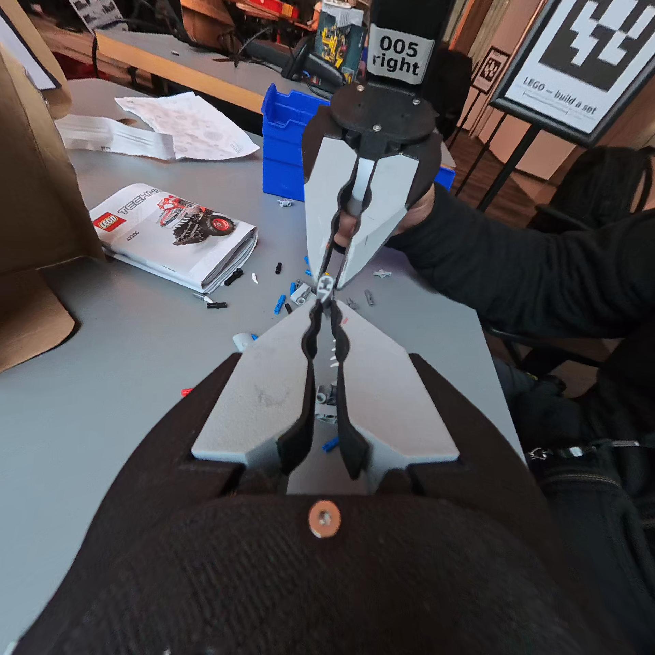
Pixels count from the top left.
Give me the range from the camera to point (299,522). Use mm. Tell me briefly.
The distance between the lens and point (299,522) is 49 millimeters.
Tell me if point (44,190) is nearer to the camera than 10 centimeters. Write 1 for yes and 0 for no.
0
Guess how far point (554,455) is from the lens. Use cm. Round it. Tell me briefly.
The distance from the camera to point (554,455) is 27 centimeters.
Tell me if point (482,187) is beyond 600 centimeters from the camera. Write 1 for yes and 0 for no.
0
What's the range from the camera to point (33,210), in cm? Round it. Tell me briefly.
From where the picture was taken, point (33,210) is about 20 centimeters away.
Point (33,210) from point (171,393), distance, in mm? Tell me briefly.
From point (33,210) to point (171,393) it is 166 millimeters.
